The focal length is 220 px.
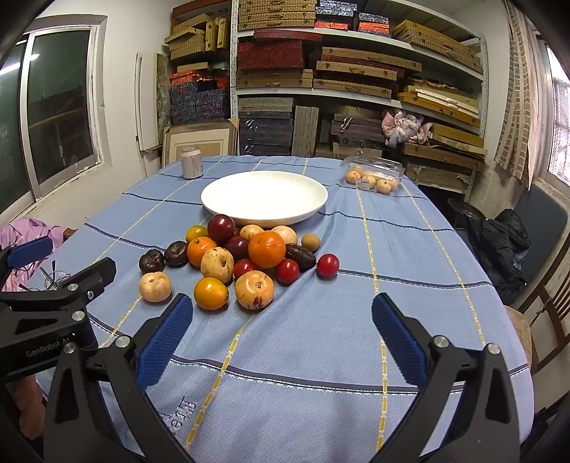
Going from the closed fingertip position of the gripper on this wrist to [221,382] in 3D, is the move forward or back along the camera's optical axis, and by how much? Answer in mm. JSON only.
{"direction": "forward", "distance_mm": 34}

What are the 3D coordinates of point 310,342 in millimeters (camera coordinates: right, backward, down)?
(30, -207, 112)

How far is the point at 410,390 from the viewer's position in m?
0.144

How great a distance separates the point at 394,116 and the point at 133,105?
1860mm

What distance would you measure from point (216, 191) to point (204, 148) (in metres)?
1.188

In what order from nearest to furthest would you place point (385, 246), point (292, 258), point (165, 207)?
1. point (292, 258)
2. point (385, 246)
3. point (165, 207)

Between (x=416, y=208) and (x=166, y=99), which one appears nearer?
(x=416, y=208)

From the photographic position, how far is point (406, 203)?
49.0cm

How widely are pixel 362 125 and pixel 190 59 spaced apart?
1496mm

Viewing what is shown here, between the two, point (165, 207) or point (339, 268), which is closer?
point (339, 268)

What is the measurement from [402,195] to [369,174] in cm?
10.9

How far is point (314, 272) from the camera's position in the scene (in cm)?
29.4

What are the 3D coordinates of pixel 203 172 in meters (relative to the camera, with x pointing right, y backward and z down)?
(-0.250, -0.650, -0.198)

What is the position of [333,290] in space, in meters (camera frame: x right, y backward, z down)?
(0.067, -0.268, 0.072)

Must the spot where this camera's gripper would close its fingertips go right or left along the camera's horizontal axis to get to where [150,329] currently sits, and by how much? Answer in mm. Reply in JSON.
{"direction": "left", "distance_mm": 57}

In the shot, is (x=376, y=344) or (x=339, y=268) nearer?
(x=376, y=344)

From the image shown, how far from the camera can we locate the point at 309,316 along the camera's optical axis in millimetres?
235

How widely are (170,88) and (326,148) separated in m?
1.407

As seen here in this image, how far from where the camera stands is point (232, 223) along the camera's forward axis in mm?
308

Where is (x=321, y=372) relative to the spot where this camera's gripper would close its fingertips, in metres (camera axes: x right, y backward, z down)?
(0.038, -0.048, 0.096)

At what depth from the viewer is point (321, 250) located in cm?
33.5

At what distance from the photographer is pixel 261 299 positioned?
0.747 ft

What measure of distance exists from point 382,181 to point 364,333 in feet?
1.481

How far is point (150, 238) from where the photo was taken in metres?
0.352

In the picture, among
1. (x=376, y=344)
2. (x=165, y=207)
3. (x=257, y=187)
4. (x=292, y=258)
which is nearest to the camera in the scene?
(x=376, y=344)

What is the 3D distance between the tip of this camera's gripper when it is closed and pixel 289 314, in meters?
0.121

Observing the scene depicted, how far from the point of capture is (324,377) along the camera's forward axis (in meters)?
0.172
